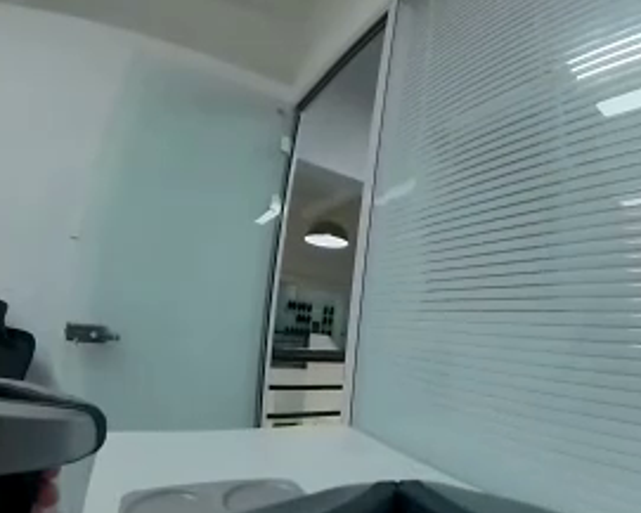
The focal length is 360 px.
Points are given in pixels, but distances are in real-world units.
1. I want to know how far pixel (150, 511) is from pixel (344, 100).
roughly 190.5 centimeters
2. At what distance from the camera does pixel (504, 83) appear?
roughly 68.4 centimeters
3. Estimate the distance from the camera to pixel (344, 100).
roughly 184.4 centimeters
